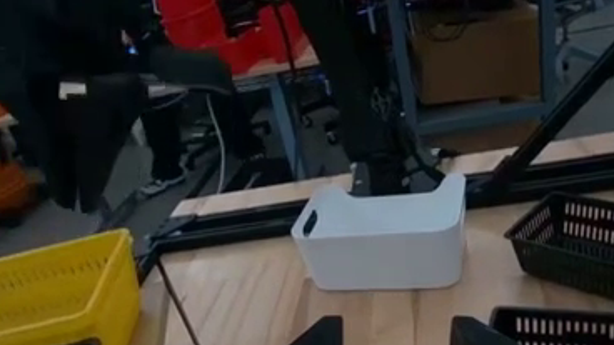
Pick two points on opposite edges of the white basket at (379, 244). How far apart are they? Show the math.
Actual size ~ 19.3 cm
Edge pixels: (294, 239), (462, 229)
Size in the image = sqrt((462 - 294)**2 + (239 - 229)**2) = 168 px
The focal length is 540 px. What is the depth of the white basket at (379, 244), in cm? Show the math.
Depth = focal length * actual size / size in the image = 540 * 19.3 / 168 = 62.0 cm
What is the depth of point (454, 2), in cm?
291.2
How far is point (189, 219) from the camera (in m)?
0.91
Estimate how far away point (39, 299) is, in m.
0.42
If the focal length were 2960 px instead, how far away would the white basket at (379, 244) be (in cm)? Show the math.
Depth = focal length * actual size / size in the image = 2960 * 19.3 / 168 = 340.0 cm
